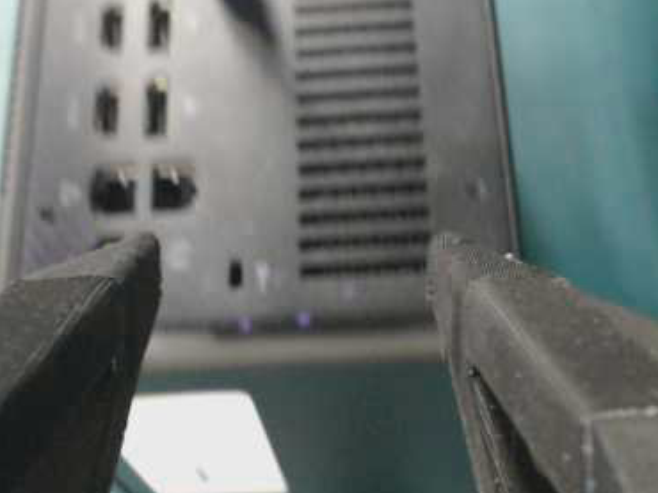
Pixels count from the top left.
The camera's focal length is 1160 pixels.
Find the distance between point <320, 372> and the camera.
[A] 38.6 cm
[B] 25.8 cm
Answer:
B
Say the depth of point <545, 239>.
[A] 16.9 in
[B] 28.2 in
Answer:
A
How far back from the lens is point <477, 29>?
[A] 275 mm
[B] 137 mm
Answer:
A
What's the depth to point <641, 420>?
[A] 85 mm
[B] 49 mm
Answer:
A
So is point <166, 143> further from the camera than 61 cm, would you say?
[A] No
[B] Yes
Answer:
A
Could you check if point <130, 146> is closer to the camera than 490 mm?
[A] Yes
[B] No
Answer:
A
